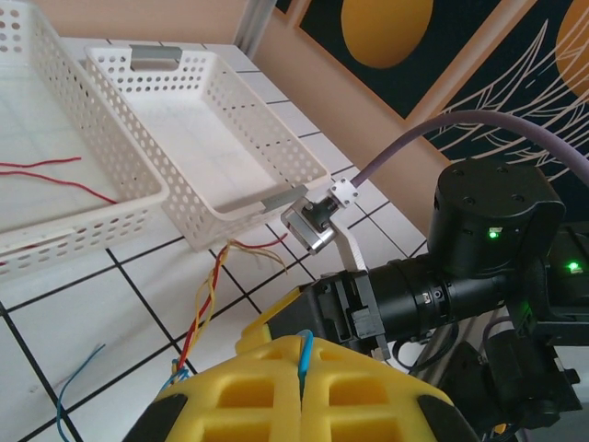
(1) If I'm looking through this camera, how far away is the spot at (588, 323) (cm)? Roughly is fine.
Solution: Measured from the camera, the spot at (588, 323) is 22 cm away.
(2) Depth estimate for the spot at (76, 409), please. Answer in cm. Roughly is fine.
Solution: The estimated depth of the spot at (76, 409) from the camera is 28 cm.
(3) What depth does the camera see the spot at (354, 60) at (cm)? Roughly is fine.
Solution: The spot at (354, 60) has a depth from the camera of 72 cm.
